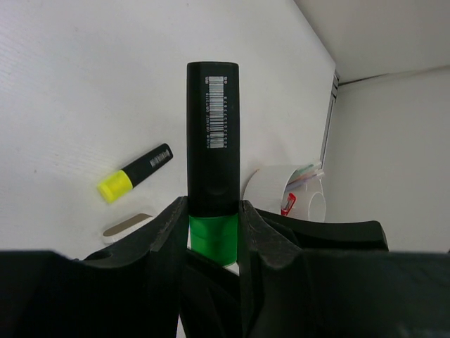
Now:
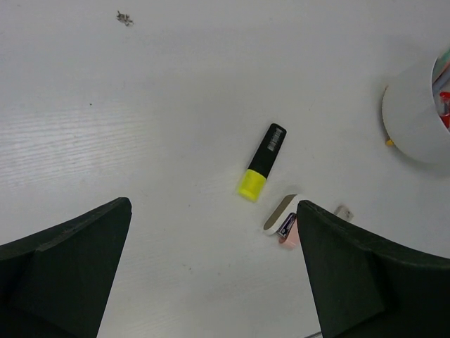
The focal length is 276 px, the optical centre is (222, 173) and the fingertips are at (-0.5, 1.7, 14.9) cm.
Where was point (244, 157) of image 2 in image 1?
[123, 158]
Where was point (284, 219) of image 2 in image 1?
[127, 234]
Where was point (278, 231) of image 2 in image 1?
[116, 242]
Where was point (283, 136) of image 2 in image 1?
[167, 159]
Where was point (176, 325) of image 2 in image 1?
out of view
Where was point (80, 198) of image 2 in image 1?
out of view
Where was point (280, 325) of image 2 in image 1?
out of view
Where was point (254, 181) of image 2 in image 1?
[121, 184]
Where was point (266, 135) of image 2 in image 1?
[154, 150]
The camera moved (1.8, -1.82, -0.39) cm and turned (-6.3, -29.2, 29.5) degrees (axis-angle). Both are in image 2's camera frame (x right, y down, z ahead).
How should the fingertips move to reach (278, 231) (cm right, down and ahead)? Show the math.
In image 1: (116, 242)
Lens distortion: small
Corrected for the turn = (116, 242) rotated by (6.3, 29.2, -29.5) degrees = (294, 215)
Shift in x = 294 - 278 = 16 px
Pixels from centre = 294 - 222 = 72 px
Depth = (focal length · move right - pixels from centre · move ahead) / shift = (276 · 1.8 - 72 · (-0.39)) / 16 = (496.8 - (-28.08)) / 16 = 524.88 / 16 = 32.8 cm
Right of the camera = (x - centre x) · depth / focal length = (278 - 222) · 32.8 / 276 = 6.7 cm
Down from the camera = (y - centre y) · depth / focal length = (231 - 173) · 32.8 / 276 = 6.9 cm
Offset = (right, down, depth) - fingertips = (6.7, 6.9, 32.8) - (-0.5, 1.7, 14.9) = (7.2, 5.2, 17.9) cm
Would closing now pinch that exact spot? no
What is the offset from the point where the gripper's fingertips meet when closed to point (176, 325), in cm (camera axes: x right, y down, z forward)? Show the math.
In image 1: out of view, so can't triangulate
Depth by eye ≈ 30.7 cm
Right of the camera ≈ -5.2 cm
Down from the camera ≈ 17.1 cm
Offset = (right, down, depth) - fingertips = (-5.2, 17.1, 30.7) - (-0.5, 1.7, 14.9) = (-4.7, 15.4, 15.8) cm
Would closing now pinch that exact spot? no
